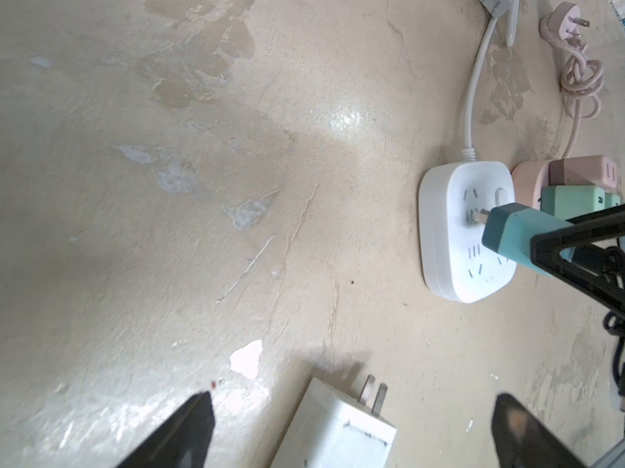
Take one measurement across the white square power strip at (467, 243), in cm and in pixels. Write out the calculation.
Actual size: about 9.7 cm
Edge pixels: (465, 162), (469, 302)
Apparent size = sqrt((469 - 465)^2 + (302 - 162)^2) = 140 px
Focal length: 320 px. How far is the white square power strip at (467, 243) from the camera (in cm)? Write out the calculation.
Distance from the camera = focal length * actual size / apparent size = 320 * 9.7 / 140 = 22.2 cm
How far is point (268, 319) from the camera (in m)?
0.174
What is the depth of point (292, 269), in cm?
18.3
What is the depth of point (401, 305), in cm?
23.5
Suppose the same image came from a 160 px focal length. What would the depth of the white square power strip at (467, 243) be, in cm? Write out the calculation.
Distance from the camera = focal length * actual size / apparent size = 160 * 9.7 / 140 = 11.1 cm
